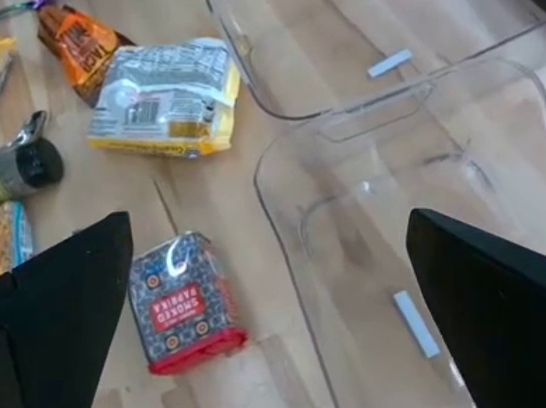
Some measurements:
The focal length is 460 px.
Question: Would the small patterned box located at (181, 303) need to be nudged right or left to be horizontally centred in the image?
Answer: Right

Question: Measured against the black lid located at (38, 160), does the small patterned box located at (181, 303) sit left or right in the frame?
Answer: Right

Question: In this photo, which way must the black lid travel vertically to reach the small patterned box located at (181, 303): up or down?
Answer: Down

